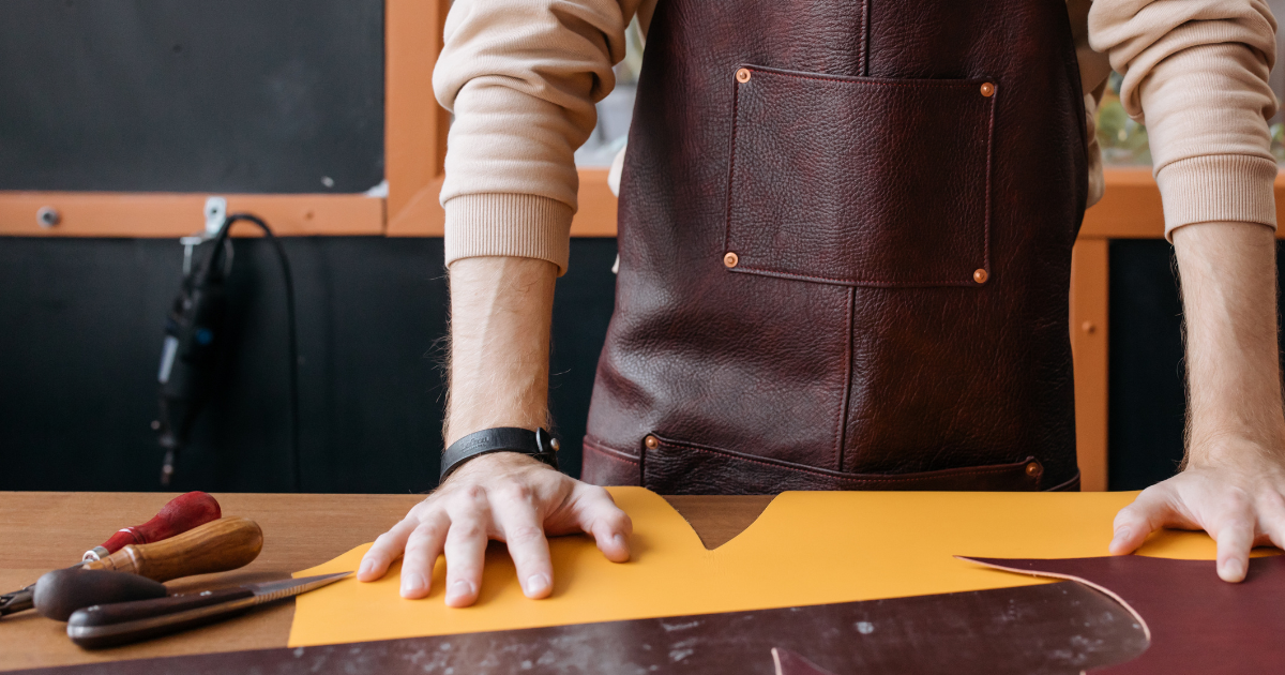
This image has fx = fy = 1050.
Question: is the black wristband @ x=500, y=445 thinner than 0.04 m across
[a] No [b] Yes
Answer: [b] Yes

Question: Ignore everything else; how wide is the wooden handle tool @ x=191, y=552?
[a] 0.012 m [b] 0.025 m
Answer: [b] 0.025 m

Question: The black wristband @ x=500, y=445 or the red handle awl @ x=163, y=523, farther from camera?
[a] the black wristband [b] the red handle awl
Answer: [a] the black wristband

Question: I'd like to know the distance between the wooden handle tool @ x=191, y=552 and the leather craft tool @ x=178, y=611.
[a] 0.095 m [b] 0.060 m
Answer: [b] 0.060 m

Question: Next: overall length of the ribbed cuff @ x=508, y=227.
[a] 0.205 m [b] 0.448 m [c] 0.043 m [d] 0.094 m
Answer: [d] 0.094 m

